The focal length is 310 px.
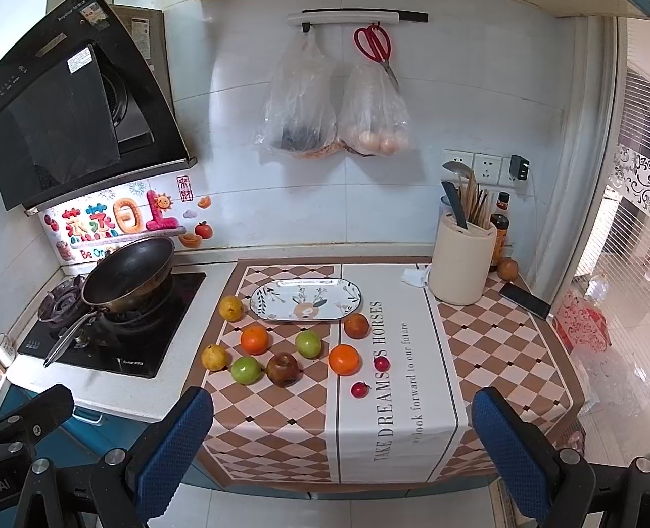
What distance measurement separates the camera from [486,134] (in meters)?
0.729

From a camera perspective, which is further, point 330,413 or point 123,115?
point 123,115

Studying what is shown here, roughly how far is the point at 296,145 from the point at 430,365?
0.579 metres

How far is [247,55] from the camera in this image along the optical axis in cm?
65.3

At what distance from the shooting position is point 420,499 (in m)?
0.948

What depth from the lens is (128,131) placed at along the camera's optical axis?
2.204 feet

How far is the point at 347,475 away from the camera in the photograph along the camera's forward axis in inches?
23.92

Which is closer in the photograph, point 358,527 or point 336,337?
point 336,337

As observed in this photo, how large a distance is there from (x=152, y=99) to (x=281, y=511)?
1.436 meters

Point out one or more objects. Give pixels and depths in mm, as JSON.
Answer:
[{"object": "empty oval patterned plate", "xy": [305, 299], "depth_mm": 814}, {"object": "phone", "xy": [525, 300], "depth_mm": 748}, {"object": "green apple", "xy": [246, 369], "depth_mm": 596}]

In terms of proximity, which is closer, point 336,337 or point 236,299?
point 336,337

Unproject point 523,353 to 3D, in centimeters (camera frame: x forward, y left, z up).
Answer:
(60.8, -47.2, -20.2)

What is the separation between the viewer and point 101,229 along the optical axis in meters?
0.958

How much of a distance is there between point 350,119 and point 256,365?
0.594 meters

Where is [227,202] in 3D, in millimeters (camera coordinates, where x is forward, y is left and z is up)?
(902, 294, 190)

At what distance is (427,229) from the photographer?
0.919 metres

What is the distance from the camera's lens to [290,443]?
0.531m

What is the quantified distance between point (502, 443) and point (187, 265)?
1077 millimetres
